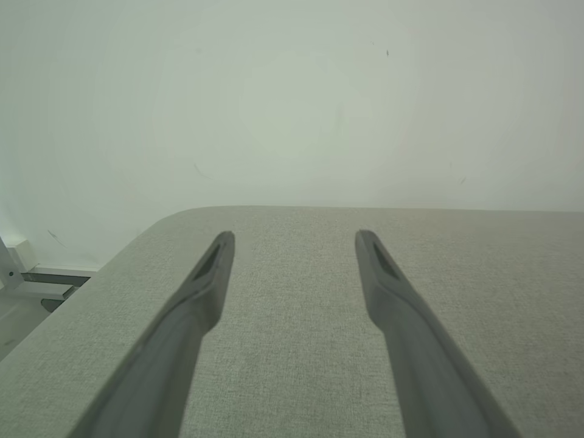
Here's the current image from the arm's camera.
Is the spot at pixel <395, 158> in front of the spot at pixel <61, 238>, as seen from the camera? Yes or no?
yes
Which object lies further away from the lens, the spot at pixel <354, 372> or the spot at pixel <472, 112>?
the spot at pixel <472, 112>
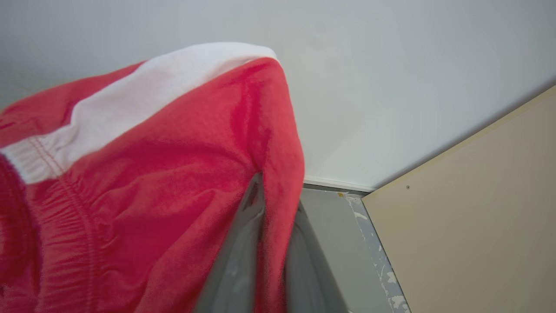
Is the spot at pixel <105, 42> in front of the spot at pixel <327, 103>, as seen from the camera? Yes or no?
yes
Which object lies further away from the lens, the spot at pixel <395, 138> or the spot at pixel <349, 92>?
the spot at pixel <395, 138>
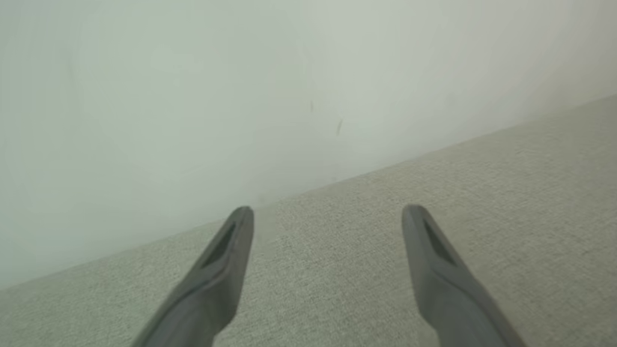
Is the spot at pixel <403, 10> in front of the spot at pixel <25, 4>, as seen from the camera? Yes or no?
no
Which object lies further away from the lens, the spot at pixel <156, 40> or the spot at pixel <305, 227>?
the spot at pixel <156, 40>
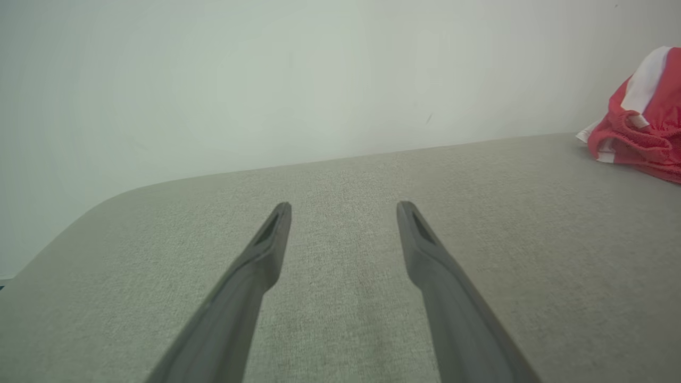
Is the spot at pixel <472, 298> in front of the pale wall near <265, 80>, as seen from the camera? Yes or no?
yes
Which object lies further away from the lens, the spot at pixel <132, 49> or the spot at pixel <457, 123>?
the spot at pixel <457, 123>
